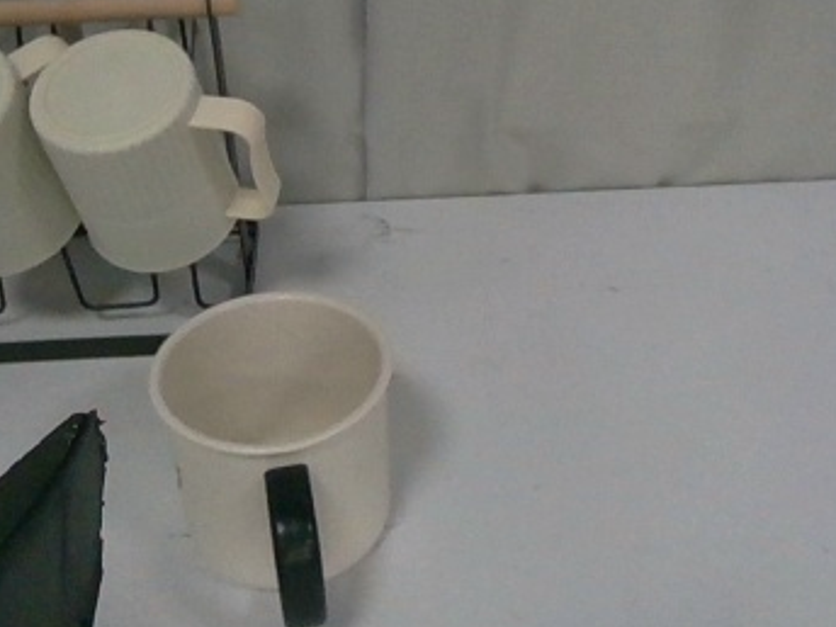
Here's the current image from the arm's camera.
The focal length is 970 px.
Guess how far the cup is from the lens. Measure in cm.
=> 35.3
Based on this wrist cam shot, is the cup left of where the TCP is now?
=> Yes
